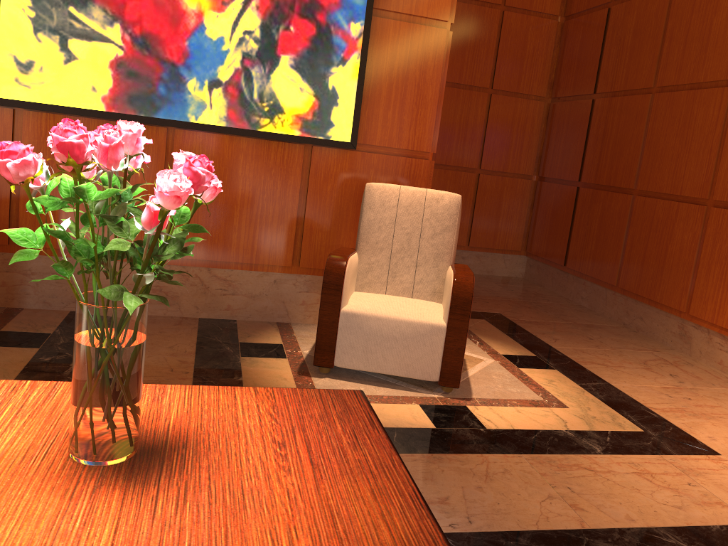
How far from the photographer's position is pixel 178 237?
3.69ft

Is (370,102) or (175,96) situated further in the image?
(370,102)

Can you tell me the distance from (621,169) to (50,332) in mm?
4380

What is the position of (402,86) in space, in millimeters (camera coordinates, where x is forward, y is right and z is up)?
(3860, 237, 989)

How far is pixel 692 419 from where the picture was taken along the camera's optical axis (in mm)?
3188

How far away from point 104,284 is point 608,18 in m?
4.76

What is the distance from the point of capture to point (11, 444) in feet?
3.71

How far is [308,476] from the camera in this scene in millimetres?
1148

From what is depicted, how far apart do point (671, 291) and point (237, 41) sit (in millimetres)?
3434

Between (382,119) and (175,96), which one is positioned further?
(382,119)

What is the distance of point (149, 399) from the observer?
1385 millimetres

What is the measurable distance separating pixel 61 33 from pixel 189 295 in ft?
5.26

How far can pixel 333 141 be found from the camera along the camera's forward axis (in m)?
3.75

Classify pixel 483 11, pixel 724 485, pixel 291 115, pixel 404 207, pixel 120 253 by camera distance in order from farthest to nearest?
1. pixel 483 11
2. pixel 291 115
3. pixel 404 207
4. pixel 724 485
5. pixel 120 253

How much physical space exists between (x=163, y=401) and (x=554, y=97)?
5842 mm

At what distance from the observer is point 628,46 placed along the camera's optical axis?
208 inches

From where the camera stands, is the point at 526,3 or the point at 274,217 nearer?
the point at 274,217

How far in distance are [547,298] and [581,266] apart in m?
0.43

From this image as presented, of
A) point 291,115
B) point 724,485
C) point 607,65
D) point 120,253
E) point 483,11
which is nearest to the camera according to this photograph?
point 120,253

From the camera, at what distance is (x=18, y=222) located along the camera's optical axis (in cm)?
353

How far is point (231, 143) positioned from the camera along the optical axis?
3694mm

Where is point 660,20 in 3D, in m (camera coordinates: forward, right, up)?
(4.91, 2.31, 1.77)

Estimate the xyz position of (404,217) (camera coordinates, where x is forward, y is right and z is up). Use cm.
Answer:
(344, 22, 17)
